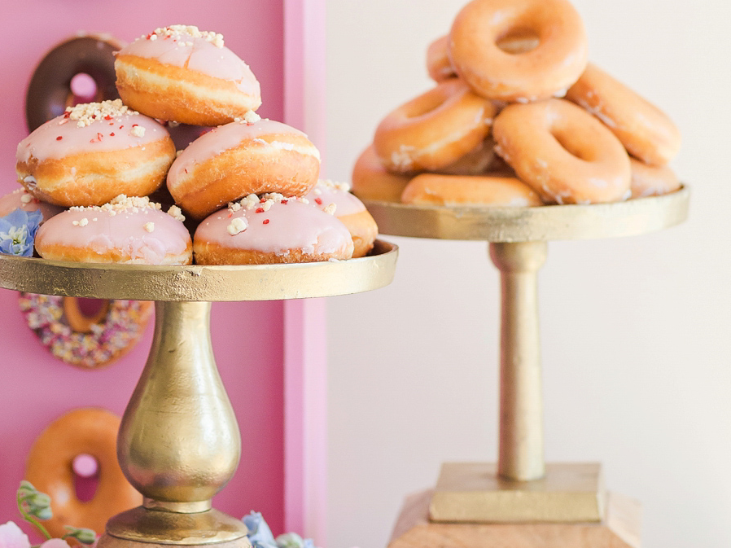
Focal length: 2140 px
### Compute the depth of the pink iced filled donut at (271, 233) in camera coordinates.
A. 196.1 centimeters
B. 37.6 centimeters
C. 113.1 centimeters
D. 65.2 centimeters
C

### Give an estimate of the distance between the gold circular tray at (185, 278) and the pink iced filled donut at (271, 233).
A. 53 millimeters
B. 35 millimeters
A

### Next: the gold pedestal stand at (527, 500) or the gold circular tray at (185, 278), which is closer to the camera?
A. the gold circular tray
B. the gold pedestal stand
A

